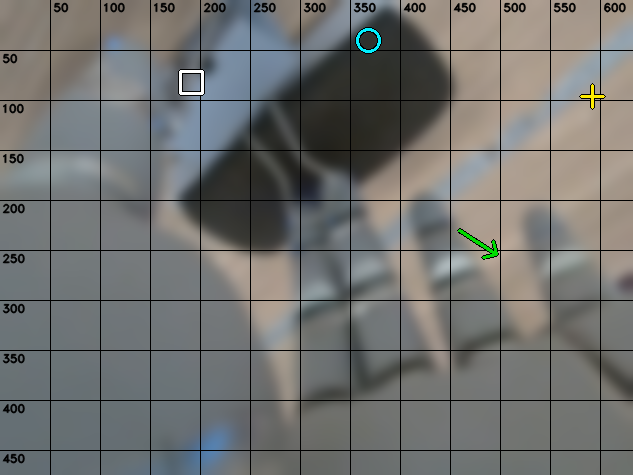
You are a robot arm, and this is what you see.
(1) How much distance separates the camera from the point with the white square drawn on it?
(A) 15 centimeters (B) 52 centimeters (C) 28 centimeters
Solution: (A) 15 centimeters
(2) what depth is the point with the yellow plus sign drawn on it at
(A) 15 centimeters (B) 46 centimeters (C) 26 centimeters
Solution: (C) 26 centimeters
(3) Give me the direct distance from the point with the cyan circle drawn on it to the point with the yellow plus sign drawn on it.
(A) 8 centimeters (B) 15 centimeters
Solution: (B) 15 centimeters
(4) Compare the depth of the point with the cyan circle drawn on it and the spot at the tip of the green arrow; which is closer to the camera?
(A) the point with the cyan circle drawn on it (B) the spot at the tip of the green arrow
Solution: (A) the point with the cyan circle drawn on it
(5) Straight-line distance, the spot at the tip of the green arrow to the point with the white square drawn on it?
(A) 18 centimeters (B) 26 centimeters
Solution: (B) 26 centimeters
